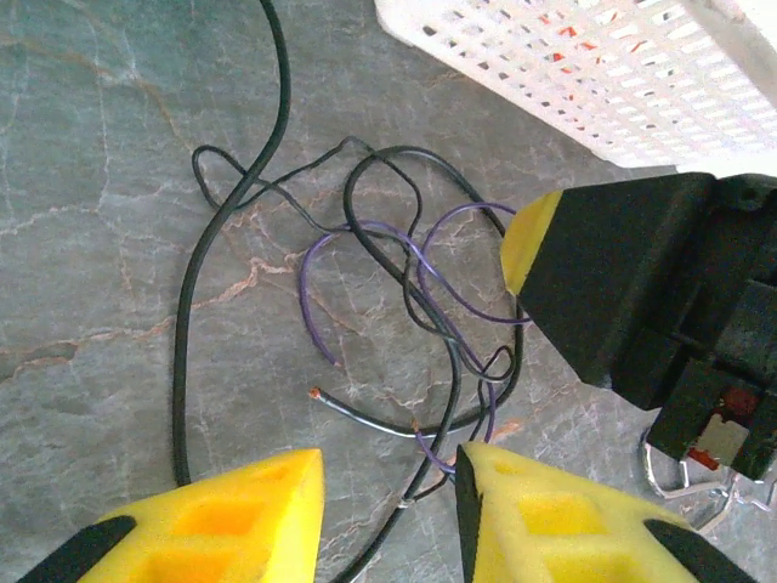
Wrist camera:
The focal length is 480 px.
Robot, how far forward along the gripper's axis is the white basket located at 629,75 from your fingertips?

136 millimeters

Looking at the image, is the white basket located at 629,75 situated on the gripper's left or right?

right

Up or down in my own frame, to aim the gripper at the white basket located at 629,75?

up

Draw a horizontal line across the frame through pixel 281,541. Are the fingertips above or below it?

above

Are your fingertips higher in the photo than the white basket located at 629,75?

no

